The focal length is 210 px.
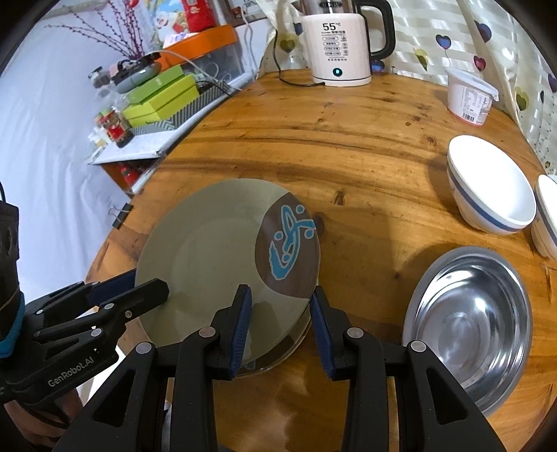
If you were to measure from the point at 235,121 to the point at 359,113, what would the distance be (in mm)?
225

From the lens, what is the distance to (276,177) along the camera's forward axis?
246 mm

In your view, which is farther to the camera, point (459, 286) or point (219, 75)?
point (219, 75)

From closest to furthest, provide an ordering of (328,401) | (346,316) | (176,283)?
(346,316) → (328,401) → (176,283)

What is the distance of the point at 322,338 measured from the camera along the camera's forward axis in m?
0.082

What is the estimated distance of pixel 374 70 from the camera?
0.408 metres

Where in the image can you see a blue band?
(486, 216)

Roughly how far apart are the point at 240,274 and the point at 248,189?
66 millimetres

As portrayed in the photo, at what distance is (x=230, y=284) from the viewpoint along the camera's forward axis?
142 mm

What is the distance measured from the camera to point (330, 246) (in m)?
0.183

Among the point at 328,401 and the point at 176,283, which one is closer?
the point at 328,401

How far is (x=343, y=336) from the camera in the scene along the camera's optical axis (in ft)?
0.244

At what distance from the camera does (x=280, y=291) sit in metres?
0.122

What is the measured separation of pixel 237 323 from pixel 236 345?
1.1 cm

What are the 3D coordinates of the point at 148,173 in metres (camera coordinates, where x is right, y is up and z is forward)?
(-0.603, 0.291, 0.835)

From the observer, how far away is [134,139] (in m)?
0.537

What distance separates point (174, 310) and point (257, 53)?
806 mm

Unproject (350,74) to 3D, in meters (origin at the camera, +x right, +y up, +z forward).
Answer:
(0.153, 0.342, 0.339)

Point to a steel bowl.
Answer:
(467, 323)
